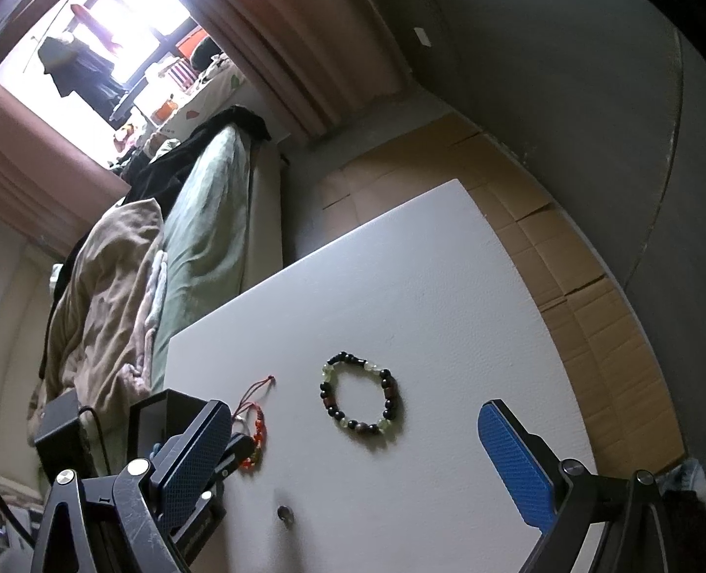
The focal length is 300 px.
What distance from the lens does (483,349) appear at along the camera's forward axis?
178 mm

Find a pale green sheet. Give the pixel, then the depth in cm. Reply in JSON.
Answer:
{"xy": [212, 216], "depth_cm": 66.3}

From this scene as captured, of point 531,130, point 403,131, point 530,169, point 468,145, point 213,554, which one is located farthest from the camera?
point 403,131

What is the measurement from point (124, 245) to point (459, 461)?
736 mm

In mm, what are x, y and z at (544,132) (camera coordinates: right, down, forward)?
(445, -377, 540)

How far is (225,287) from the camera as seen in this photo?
1.965 ft

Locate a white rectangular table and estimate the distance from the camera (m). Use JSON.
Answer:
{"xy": [446, 285], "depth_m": 0.215}

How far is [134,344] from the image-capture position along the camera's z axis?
413 mm

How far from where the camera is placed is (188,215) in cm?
65.7

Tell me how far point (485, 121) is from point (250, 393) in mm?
1058

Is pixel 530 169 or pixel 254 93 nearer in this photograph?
pixel 530 169

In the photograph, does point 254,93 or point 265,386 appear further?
point 254,93

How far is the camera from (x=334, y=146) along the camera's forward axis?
1.349m

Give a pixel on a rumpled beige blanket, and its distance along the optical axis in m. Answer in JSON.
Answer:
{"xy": [103, 294], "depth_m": 0.496}

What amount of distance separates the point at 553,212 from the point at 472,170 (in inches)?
12.02

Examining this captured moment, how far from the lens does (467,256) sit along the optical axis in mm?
217

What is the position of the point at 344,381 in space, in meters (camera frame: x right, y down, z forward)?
(-0.006, 0.072, 0.220)

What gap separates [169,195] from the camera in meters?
0.814

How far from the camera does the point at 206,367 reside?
1.023ft

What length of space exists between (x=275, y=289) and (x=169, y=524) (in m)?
0.271

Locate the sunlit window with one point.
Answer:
(148, 25)
